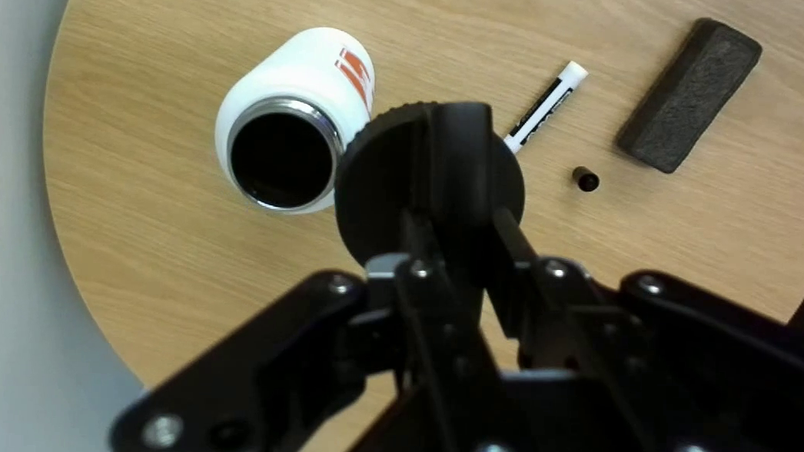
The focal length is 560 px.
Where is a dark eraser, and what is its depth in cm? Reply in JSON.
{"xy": [703, 76], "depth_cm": 46.3}
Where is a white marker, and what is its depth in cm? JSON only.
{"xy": [573, 74], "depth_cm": 48.2}
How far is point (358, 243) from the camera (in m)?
0.198
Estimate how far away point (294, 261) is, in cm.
57.4
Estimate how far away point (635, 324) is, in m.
0.100
